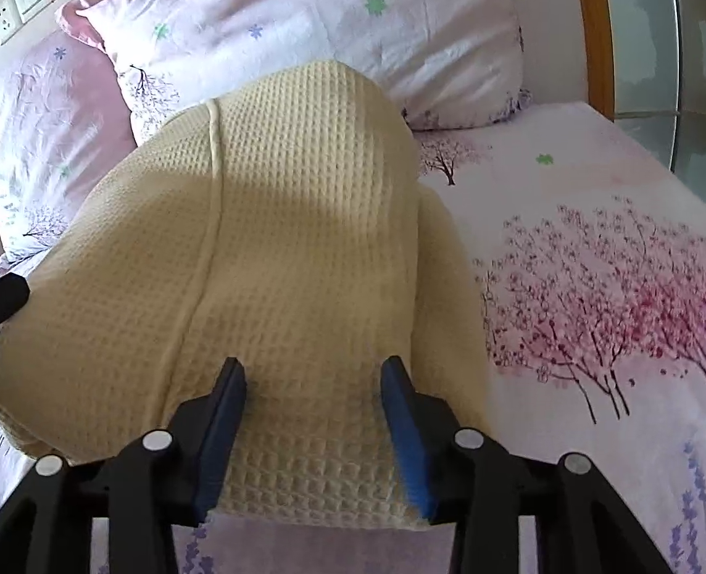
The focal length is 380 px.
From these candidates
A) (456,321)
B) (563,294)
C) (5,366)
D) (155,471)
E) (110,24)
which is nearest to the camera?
(155,471)

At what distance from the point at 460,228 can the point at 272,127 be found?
172 millimetres

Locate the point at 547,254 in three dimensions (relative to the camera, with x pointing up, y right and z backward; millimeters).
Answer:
(23, 146, -259)

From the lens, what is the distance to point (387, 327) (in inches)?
5.45

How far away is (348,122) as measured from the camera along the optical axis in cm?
20.3

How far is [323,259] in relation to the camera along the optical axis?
0.164 m

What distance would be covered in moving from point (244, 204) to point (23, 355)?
5.24 inches

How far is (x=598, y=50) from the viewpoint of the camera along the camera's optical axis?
48.6 cm

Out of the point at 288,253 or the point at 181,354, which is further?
the point at 288,253

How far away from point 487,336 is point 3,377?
25.8 cm

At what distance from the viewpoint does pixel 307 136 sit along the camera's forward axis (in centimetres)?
20.6

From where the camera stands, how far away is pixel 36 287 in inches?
5.46

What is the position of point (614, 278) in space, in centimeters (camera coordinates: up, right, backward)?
(0.5, 18.9, -22.7)

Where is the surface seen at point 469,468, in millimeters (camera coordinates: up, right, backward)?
(-39, 26, -73)

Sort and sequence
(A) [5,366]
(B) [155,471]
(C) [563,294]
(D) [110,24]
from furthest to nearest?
(D) [110,24], (C) [563,294], (A) [5,366], (B) [155,471]

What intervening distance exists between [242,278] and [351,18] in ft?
1.092

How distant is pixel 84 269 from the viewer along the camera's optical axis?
15.1 centimetres

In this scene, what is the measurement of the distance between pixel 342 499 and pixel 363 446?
0.059 feet

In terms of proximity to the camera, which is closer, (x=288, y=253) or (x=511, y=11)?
(x=288, y=253)

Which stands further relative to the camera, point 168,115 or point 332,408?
point 168,115

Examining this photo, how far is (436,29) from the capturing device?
13.71 inches

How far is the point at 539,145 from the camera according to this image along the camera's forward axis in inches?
14.99
